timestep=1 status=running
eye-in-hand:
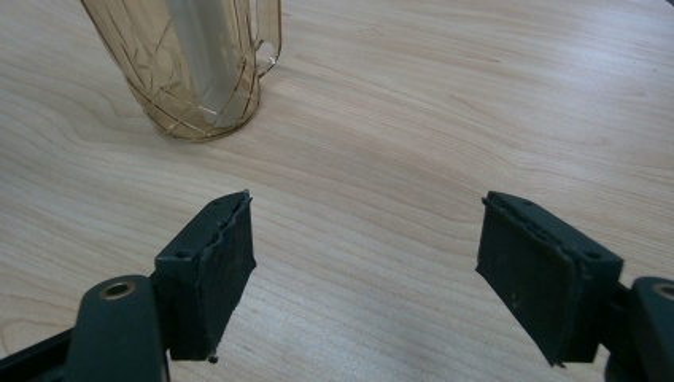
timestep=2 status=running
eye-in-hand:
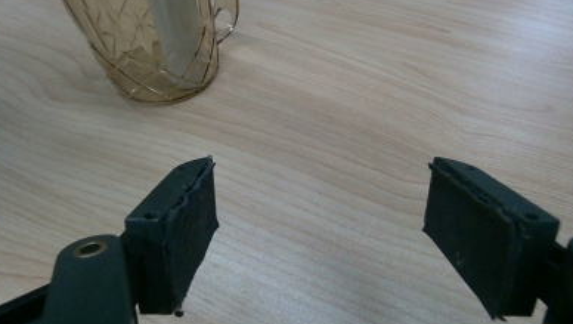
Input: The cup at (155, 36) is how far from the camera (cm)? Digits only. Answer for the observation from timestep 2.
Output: 16.6
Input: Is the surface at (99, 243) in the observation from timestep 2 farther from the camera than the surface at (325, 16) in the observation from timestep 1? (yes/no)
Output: No.
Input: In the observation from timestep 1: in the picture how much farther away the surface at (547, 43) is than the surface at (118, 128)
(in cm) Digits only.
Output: 6.5
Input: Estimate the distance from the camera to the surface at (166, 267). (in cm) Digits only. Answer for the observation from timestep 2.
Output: 6.7
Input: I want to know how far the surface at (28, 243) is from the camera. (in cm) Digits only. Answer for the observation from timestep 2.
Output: 14.9
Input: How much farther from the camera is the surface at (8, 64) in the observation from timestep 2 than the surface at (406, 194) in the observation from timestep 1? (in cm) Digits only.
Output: 3.7
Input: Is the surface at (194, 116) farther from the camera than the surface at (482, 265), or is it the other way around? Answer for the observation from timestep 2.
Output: surface at (194, 116)
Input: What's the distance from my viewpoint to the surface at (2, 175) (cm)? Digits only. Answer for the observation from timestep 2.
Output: 16.9
